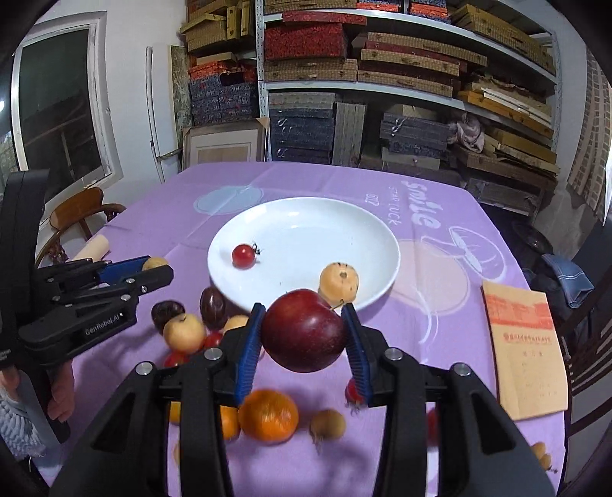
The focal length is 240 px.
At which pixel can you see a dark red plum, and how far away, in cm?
[303,330], 9.3 cm

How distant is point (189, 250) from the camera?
36.0 cm

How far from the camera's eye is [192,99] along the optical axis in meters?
1.317

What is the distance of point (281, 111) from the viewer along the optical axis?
48.26 inches

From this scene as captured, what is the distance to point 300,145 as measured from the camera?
1.330 metres

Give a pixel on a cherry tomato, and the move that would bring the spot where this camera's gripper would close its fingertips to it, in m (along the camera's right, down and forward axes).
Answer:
(243,255), offset (-0.077, -0.032, 0.172)

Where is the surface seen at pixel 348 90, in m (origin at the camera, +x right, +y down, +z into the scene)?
(0.276, -0.953, 1.135)

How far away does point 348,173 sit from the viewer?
0.624 m

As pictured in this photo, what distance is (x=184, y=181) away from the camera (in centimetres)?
63.1

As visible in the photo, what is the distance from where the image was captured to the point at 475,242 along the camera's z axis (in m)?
0.367

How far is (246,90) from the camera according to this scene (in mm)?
1219

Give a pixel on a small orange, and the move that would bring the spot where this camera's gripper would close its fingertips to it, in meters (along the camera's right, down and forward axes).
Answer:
(339, 282), offset (0.039, -0.004, 0.119)

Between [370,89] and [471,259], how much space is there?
1.107 m

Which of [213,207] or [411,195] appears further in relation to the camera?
[411,195]

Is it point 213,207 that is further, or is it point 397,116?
point 397,116

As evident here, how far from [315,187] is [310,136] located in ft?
2.985

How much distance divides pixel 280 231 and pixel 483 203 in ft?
4.275

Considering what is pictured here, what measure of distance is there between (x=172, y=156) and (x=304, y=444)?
1768mm

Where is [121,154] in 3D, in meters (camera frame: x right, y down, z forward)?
(-1.080, -0.583, 1.011)

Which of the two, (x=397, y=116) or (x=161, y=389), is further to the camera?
(x=397, y=116)
